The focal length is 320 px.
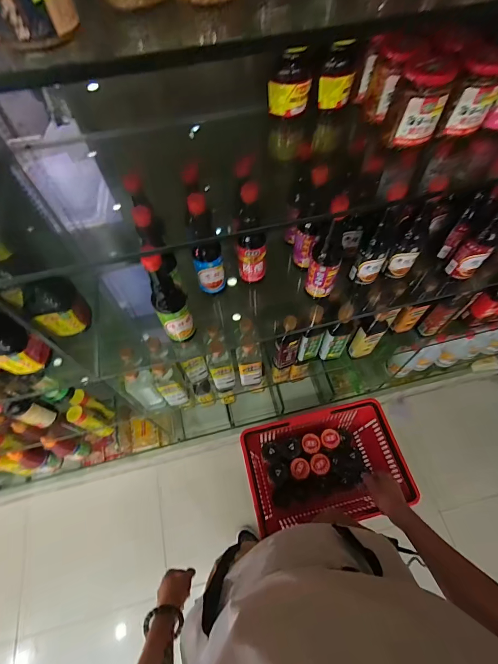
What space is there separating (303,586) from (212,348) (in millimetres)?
527

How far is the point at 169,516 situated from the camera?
150.6 centimetres

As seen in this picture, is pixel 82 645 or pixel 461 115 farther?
pixel 82 645

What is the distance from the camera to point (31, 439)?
109.6cm

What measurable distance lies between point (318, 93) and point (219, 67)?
30.9 cm

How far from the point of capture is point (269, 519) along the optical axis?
1118 mm

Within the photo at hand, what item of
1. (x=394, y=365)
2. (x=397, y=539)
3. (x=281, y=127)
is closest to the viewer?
(x=281, y=127)

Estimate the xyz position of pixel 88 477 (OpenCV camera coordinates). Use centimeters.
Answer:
(-77.4, 70.0, 153.7)

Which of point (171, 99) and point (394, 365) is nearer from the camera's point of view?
point (171, 99)

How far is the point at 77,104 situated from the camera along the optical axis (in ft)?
2.30

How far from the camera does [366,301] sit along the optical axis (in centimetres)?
85.6

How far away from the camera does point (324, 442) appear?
3.592ft

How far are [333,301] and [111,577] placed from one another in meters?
1.56

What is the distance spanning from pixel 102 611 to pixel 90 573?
15.7 centimetres

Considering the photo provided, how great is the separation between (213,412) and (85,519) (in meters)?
0.79

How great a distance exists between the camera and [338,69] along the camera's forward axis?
505 mm

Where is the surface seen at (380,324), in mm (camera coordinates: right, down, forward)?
(345, -19, 836)

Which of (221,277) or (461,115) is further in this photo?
(221,277)

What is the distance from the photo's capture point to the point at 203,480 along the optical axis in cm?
159.8

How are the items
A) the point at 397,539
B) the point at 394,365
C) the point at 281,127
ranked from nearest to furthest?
the point at 281,127 < the point at 397,539 < the point at 394,365

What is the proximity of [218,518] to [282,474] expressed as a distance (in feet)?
2.30

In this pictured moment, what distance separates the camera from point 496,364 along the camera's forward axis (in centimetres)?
146.5

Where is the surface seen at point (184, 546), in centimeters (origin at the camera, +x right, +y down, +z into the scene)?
(-29.7, 98.1, 146.4)
